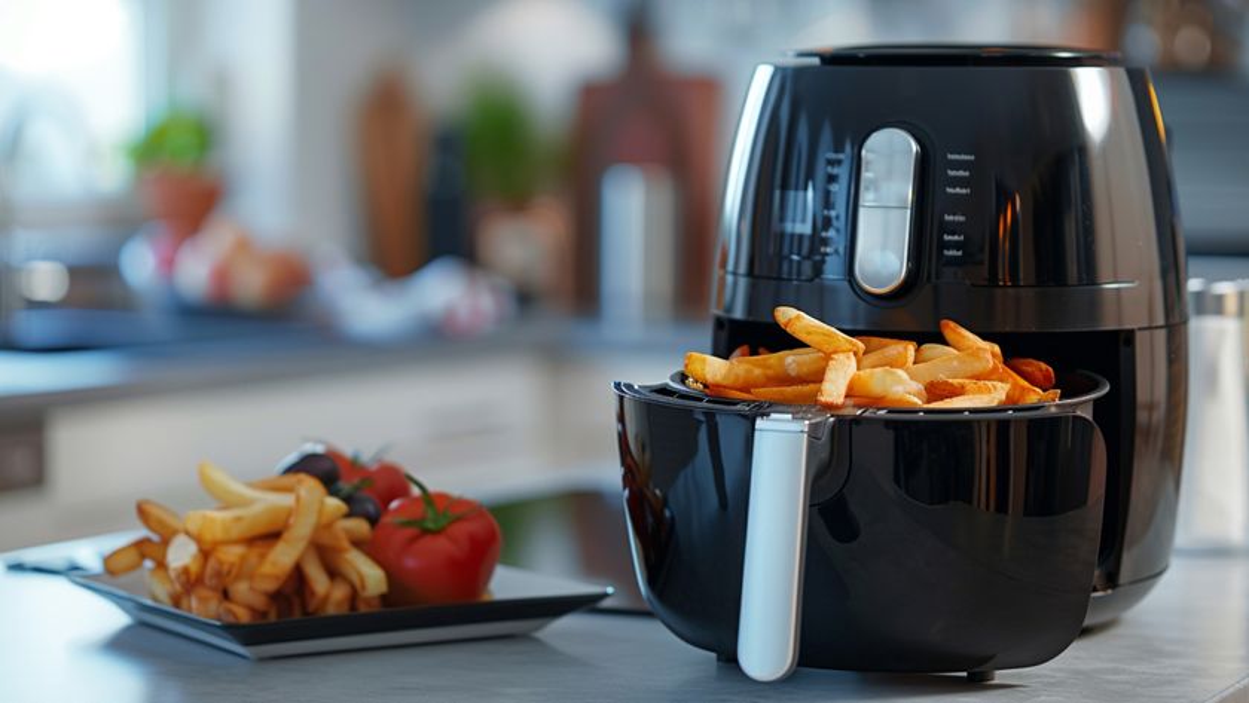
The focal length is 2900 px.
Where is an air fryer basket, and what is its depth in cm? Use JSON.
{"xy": [878, 528], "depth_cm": 139.1}
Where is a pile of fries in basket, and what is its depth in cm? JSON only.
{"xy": [873, 372], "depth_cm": 140.5}
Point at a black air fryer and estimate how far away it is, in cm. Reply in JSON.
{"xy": [897, 260], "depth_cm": 152.1}
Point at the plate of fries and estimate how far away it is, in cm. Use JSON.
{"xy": [296, 578], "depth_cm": 152.8}
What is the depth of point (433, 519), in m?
1.553
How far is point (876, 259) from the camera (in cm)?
152.7
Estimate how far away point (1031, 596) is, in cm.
141.4
